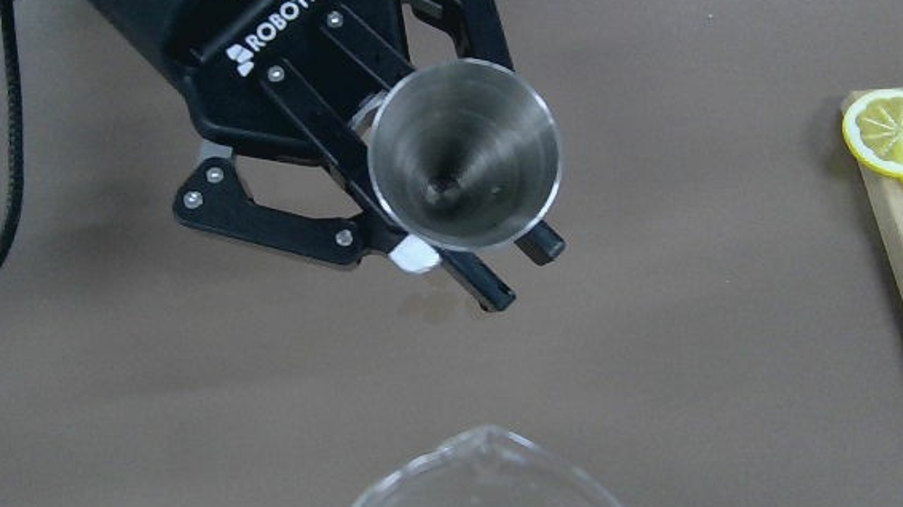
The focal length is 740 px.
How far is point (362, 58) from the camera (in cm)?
23.0
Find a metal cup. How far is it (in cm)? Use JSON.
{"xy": [465, 163], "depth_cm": 22.2}
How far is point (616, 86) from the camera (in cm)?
48.6
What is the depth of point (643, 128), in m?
0.472
